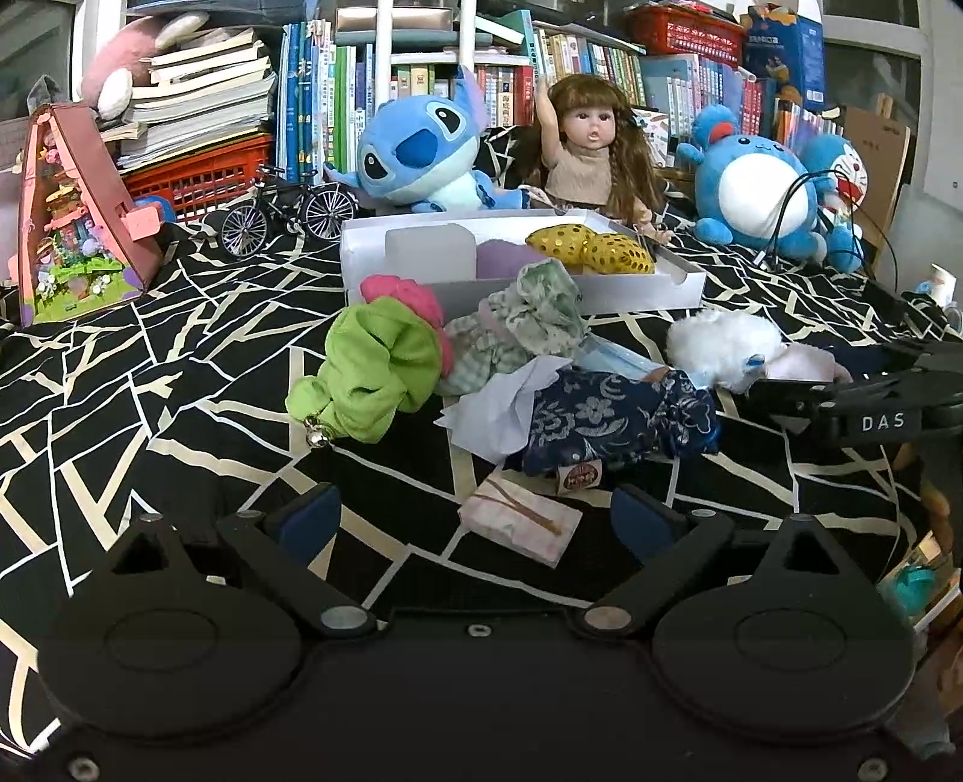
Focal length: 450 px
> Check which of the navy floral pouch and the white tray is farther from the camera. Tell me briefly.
The more distant is the white tray.
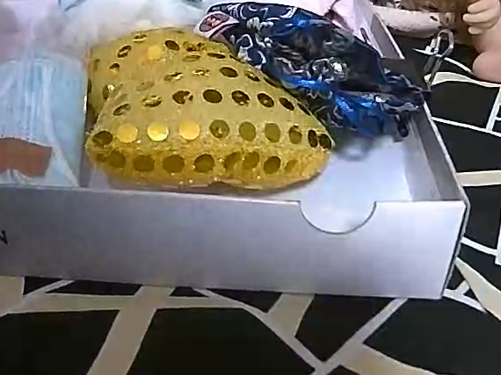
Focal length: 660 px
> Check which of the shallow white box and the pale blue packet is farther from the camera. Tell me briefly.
The more distant is the pale blue packet.
